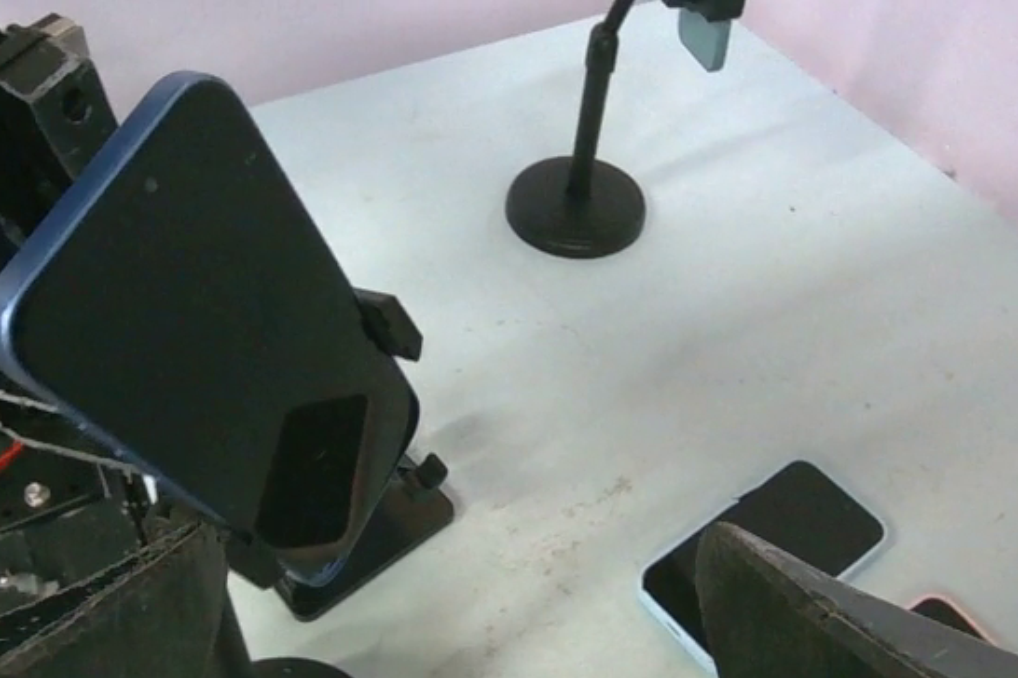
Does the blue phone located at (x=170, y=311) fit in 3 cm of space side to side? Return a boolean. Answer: False
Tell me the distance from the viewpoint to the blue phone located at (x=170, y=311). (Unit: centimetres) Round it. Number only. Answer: 17
